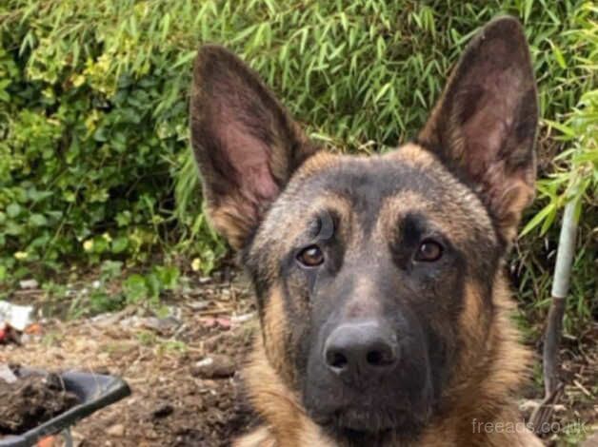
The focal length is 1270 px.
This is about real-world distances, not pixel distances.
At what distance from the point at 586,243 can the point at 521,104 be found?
2199 millimetres

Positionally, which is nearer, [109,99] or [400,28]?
[400,28]

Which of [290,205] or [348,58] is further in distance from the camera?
[348,58]

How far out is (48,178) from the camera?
8.52 m

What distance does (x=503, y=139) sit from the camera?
13.8 feet

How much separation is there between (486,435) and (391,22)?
9.01 feet

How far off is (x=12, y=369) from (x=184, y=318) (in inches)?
83.5

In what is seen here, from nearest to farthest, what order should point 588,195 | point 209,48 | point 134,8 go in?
point 209,48, point 588,195, point 134,8

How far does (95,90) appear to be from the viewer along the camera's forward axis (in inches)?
333

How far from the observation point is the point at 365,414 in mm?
3660

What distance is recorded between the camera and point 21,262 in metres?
8.26

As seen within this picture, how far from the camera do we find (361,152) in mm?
6074

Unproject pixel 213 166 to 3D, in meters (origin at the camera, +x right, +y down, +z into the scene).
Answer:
(-0.29, -0.19, 4.30)

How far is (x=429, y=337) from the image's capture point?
12.3 feet

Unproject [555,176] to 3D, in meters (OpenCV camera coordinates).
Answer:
(1.02, -0.19, 5.03)

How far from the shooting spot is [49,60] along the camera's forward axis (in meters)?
8.11

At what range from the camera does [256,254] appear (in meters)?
4.20

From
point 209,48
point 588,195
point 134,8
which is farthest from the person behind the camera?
point 134,8

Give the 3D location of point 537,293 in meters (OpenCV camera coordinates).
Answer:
(1.22, 0.36, 6.49)

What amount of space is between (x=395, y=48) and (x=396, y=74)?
157 mm

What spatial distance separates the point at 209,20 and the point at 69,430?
2770 millimetres

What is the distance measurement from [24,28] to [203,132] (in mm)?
4744
